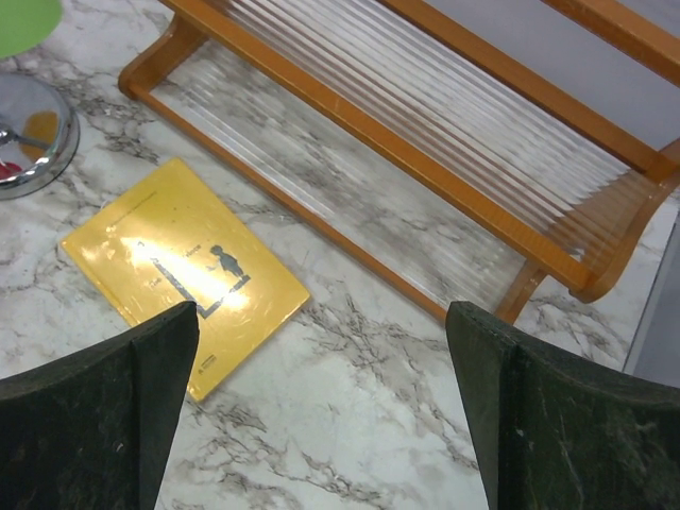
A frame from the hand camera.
> Would the gripper still be short of the yellow book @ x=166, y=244 after advancing 3.9 inches in the direction it points?
Yes.
> Quick one: is the yellow book leftward of the tool tip?
Yes.
